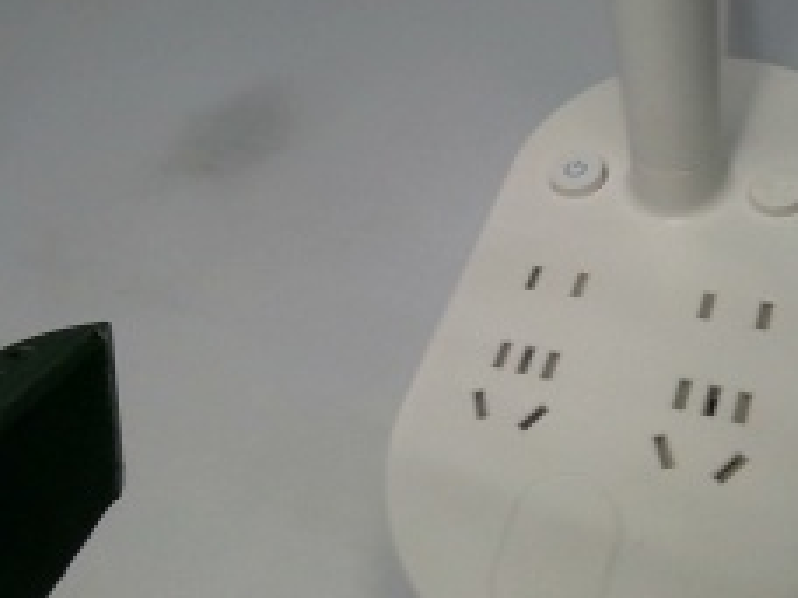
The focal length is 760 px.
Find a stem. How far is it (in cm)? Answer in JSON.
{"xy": [663, 29], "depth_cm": 15.5}
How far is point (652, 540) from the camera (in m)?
0.152
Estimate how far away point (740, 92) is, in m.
0.212
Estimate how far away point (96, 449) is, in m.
0.085
